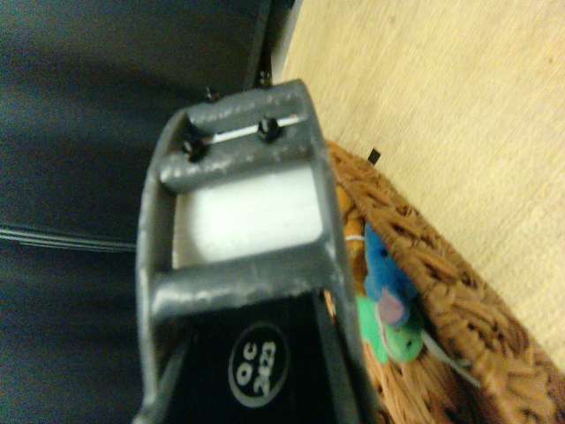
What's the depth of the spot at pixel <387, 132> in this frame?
23.0 centimeters
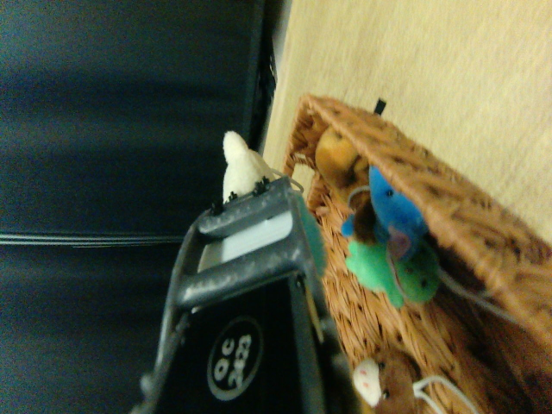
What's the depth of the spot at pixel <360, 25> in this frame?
25.2 centimeters
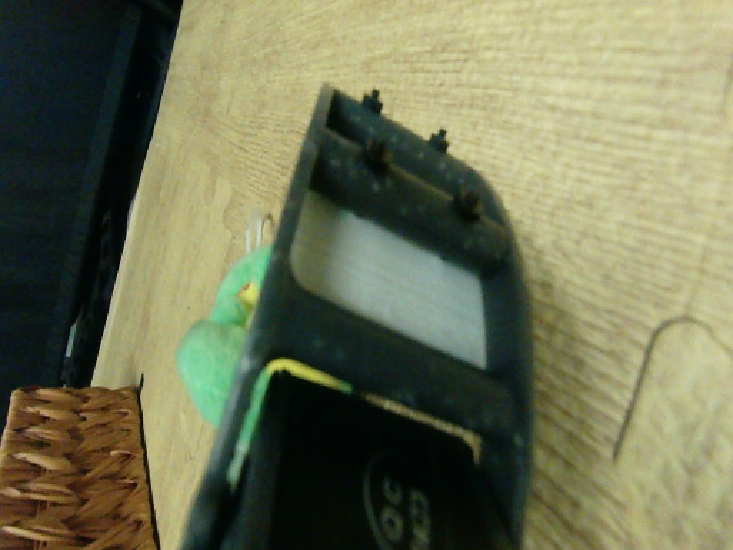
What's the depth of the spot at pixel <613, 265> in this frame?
6.8 centimeters
